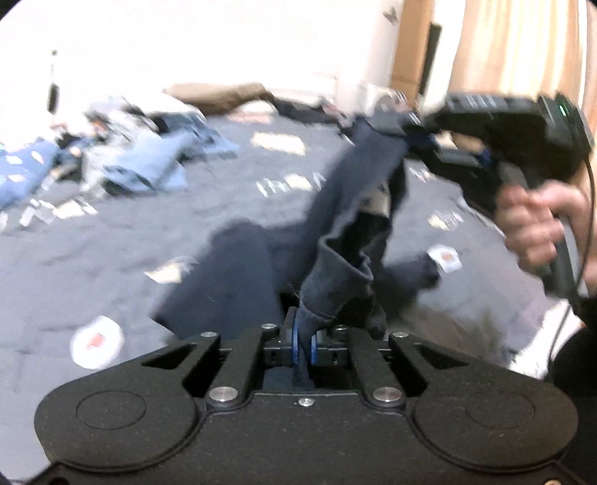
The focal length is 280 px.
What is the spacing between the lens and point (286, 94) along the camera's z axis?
5.678 ft

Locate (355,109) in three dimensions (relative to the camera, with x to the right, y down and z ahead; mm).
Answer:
(386, -1106, 2041)

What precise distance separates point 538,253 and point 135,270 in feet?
1.467

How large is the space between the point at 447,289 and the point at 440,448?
1.331 ft

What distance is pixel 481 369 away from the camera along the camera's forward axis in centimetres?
6.5

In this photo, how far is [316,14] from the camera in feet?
4.894

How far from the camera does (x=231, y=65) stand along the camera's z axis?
148.1cm

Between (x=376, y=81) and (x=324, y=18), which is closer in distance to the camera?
(x=324, y=18)

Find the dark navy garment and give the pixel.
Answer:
(347, 239)

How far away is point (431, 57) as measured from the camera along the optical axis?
1614 mm

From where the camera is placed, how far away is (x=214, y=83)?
1306mm

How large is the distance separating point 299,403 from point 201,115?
127.9 cm

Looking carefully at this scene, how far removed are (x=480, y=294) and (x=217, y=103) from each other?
143.5 cm

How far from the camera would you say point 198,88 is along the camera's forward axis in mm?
1238

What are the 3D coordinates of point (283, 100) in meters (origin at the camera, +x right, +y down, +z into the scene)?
(-0.152, -0.918, 1.594)

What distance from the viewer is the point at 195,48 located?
1318 millimetres

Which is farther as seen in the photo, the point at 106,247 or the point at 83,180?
the point at 83,180

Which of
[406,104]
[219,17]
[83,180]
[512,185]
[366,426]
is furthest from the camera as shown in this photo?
[406,104]
